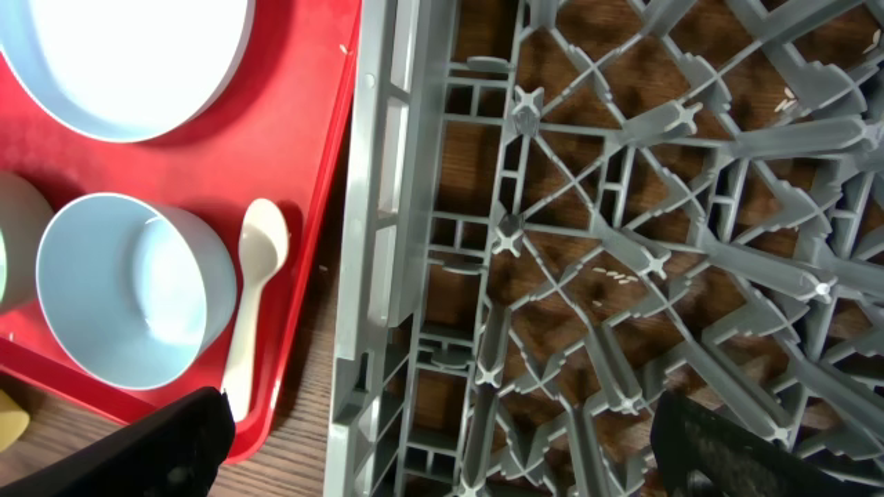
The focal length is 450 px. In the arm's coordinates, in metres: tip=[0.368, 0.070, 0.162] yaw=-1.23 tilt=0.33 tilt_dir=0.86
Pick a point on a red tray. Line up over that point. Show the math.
Red tray: at (253, 151)
Going straight down, the gripper lands at: (486, 272)
Gap right in the picture ≈ -0.147 m
Gap up in the picture ≈ 0.067 m
Picture right, in the arm's axes = (cos(yaw), sin(yaw)) = (cos(-1.23), sin(-1.23)) = (0.334, -0.942)
Picture up, in the arm's axes = (-sin(yaw), cos(yaw)) = (0.942, 0.334)
Move = gap right × picture right + gap up × picture up = -0.147 × (0.334, -0.942) + 0.067 × (0.942, 0.334) = (0.014, 0.161) m
Goal = tip + move = (0.368, 0.070) + (0.014, 0.161) = (0.382, 0.231) m
Length of the move = √(0.014² + 0.161²) = 0.162 m
Lined up to begin with (within 0.02 m)? 0.162 ≥ 0.02, so no
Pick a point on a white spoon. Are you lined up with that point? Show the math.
White spoon: at (263, 236)
Going straight down, the gripper lands at: (486, 272)
Gap right in the picture ≈ -0.139 m
Gap up in the picture ≈ 0.014 m
Picture right, in the arm's axes = (cos(yaw), sin(yaw)) = (cos(-1.23), sin(-1.23)) = (0.334, -0.942)
Picture up, in the arm's axes = (-sin(yaw), cos(yaw)) = (0.942, 0.334)
Move = gap right × picture right + gap up × picture up = -0.139 × (0.334, -0.942) + 0.014 × (0.942, 0.334) = (-0.033, 0.136) m
Goal = tip + move = (0.368, 0.070) + (-0.033, 0.136) = (0.335, 0.206) m
Length of the move = √((-0.033)² + 0.136²) = 0.140 m
Lined up (within 0.02 m)? 0.140 ≥ 0.02, so no
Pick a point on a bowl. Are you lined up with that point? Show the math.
Bowl: at (136, 278)
Going straight down, the gripper lands at: (486, 272)
Gap right in the picture ≈ -0.242 m
Gap up in the picture ≈ -0.018 m
Picture right, in the arm's axes = (cos(yaw), sin(yaw)) = (cos(-1.23), sin(-1.23)) = (0.334, -0.942)
Picture up, in the arm's axes = (-sin(yaw), cos(yaw)) = (0.942, 0.334)
Move = gap right × picture right + gap up × picture up = -0.242 × (0.334, -0.942) + (-0.018) × (0.942, 0.334) = (-0.098, 0.222) m
Goal = tip + move = (0.368, 0.070) + (-0.098, 0.222) = (0.270, 0.292) m
Length of the move = √((-0.098)² + 0.222²) = 0.243 m
Lined up (within 0.02 m)? 0.243 ≥ 0.02, so no
